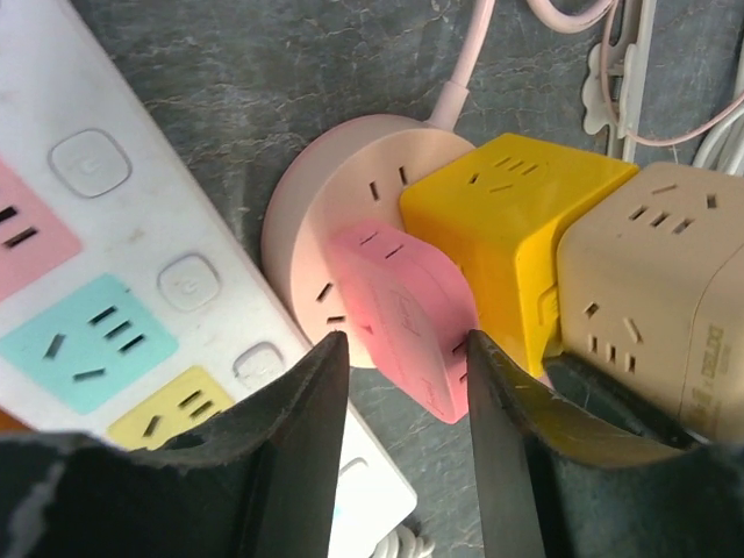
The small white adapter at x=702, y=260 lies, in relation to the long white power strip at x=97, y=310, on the right side of it in the image.
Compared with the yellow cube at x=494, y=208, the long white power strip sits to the left in the photo.
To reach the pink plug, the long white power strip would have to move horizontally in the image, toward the right.
